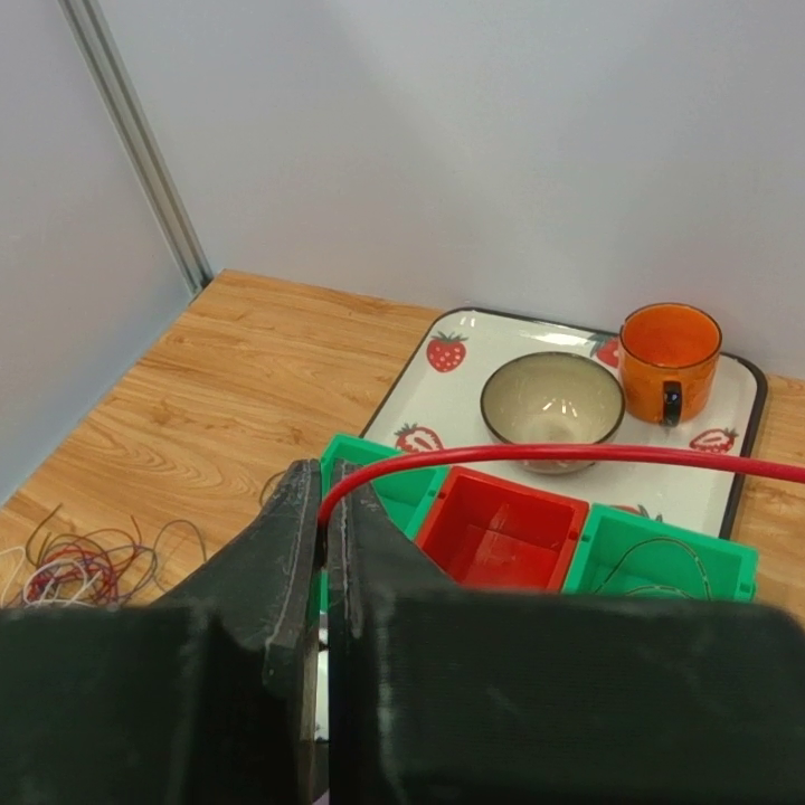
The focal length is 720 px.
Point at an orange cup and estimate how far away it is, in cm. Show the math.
Pixel: (671, 337)
Opposite edges: (653, 421), (677, 303)
Span in the image = √((677 - 653)² + (421 - 303)²) = 120 px
Real span ≈ 11.5 cm
Depth = focal length × real span / span in the image = 720 × 11.5 / 120 = 69.0 cm
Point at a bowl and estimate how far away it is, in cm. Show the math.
Pixel: (551, 395)
Opposite edges: (481, 398), (623, 398)
Span in the image = 623 - 481 = 142 px
Real span ≈ 12.9 cm
Depth = focal length × real span / span in the image = 720 × 12.9 / 142 = 65.4 cm
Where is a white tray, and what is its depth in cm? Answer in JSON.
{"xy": [427, 415], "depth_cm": 78.6}
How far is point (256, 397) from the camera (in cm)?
87.3
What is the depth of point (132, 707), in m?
0.032
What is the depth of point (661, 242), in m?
0.683
